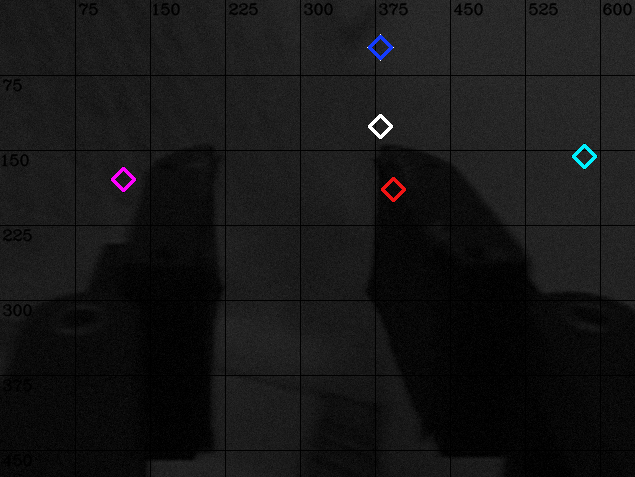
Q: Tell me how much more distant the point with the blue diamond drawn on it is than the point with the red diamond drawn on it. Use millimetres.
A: 78 mm
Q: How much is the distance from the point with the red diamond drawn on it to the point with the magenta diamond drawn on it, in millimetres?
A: 82 mm
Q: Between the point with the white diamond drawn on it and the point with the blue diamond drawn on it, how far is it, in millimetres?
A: 26 mm
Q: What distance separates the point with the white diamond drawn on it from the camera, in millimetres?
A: 161 mm
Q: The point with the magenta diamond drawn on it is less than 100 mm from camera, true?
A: no
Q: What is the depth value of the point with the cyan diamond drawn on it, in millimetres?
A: 148 mm
